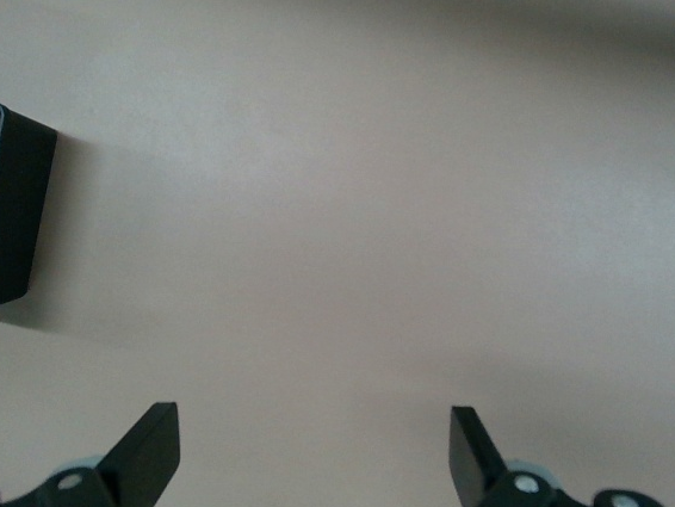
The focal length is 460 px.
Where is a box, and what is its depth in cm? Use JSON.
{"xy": [1, 224], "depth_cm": 51.5}
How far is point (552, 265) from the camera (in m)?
0.578
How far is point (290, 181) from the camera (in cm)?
58.1
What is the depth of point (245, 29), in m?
0.575
